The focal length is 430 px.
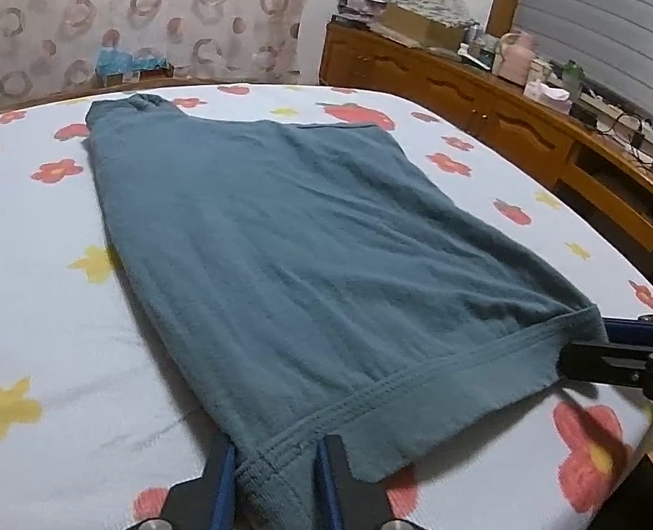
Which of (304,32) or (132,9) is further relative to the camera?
(304,32)

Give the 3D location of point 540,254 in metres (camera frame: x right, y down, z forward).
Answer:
(0.151, -0.013, 0.284)

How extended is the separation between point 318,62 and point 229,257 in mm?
2281

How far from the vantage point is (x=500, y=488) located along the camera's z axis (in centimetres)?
13.1

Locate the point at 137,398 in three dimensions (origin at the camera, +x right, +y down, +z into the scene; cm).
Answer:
(-6.2, 4.2, 12.9)

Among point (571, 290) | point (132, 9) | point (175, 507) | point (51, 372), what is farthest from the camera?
point (132, 9)

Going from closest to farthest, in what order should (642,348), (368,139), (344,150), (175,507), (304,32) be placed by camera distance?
(175,507)
(642,348)
(344,150)
(368,139)
(304,32)

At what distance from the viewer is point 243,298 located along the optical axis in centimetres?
16.4

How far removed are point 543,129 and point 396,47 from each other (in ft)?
2.549

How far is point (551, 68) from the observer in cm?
147.2

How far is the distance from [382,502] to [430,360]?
8.2cm

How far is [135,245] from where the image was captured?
18.0cm

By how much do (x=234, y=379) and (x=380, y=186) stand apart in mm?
165

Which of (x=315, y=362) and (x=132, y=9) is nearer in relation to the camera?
(x=315, y=362)

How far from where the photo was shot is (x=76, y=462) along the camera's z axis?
10.4 cm

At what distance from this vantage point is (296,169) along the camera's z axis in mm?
263

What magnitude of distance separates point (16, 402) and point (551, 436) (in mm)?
206

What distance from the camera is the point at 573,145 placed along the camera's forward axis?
1.176 m

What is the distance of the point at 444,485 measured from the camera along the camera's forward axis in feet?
0.420

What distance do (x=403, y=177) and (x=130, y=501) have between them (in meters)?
0.239

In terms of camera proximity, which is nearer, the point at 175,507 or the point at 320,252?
the point at 175,507

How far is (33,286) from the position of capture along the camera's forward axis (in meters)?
0.158

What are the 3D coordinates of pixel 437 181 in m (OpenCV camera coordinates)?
(0.086, -0.066, 0.331)
